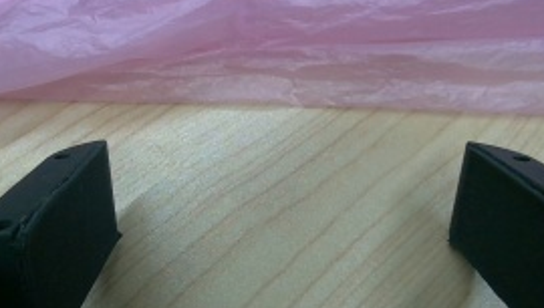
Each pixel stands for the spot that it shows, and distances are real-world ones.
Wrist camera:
From the point at <343, 186> to the point at <164, 103> it is 5.2 cm.
The camera sees the point at <514, 298> at a depth of 7.4 cm.
From the lens, the point at <266, 278> is about 9.8 cm away.
Between the point at <343, 141> and the point at <514, 298>, the distance is 5.4 cm.
Relative to the camera, the point at <343, 141> sits at a depth of 11.5 cm.
Checking the point at <532, 27> against the point at <176, 129>, the farther from the camera turns out to be the point at <532, 27>.
Measured in 3D, the distance from the point at <176, 129> to the point at <532, 27> is 11.1 cm.
The camera sees the point at <343, 186> at a depth of 10.9 cm.
